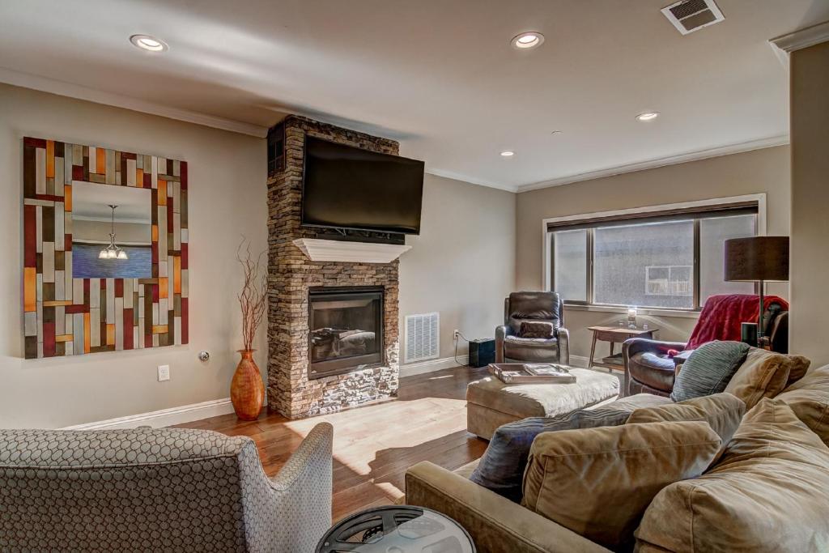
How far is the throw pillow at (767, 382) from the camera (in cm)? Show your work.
Edges: (783, 354), (746, 409)
Real span ~ 27.0 cm
Span in the image = sqrt((783 - 746)**2 + (409 - 354)**2) = 66 px
Focal length ~ 420 px
Depth = focal length * real span / span in the image = 420 * 27.0 / 66 = 171.8 cm
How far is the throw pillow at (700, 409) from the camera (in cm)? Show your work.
Edges: (635, 409), (732, 435)
Real span ~ 29.2 cm
Span in the image = sqrt((732 - 635)**2 + (435 - 409)**2) = 100 px
Depth = focal length * real span / span in the image = 420 * 29.2 / 100 = 122.6 cm
